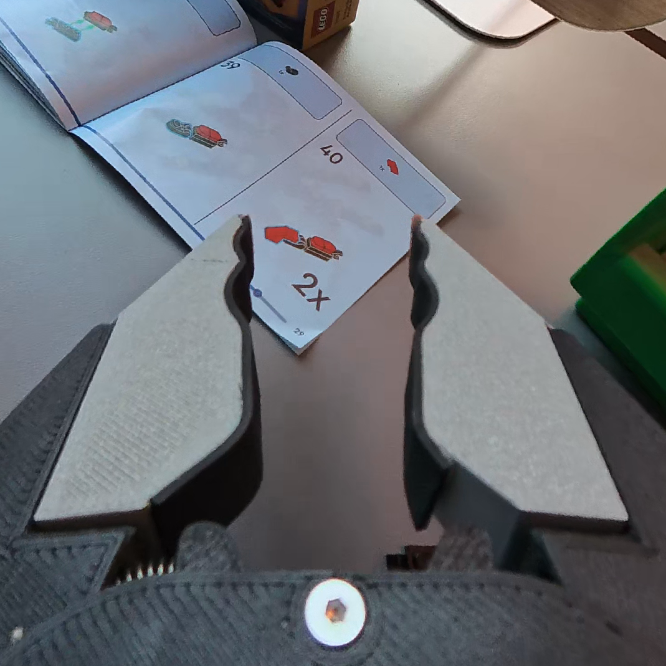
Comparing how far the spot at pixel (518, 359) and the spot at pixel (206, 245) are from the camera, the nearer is the spot at pixel (518, 359).
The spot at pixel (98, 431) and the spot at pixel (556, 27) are 34.7 cm apart.
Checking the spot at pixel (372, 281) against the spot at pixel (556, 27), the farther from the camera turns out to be the spot at pixel (556, 27).
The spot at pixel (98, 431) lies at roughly 7.5 cm from the camera.
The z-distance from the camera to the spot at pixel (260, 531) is 15.7 cm.
